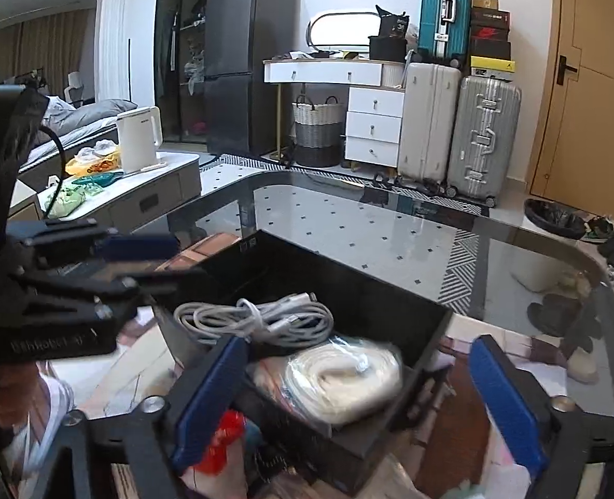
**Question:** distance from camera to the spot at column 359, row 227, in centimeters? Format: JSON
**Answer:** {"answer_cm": 46.4}

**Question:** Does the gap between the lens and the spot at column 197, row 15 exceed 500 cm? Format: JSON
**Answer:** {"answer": false}

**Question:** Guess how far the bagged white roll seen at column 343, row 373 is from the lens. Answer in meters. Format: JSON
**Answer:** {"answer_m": 0.212}

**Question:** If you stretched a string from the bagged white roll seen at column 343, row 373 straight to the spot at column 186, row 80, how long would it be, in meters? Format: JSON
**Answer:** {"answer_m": 2.932}

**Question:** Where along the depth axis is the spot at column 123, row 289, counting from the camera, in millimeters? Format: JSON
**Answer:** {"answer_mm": 126}

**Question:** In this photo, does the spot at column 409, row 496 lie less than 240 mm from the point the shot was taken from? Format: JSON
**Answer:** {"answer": true}

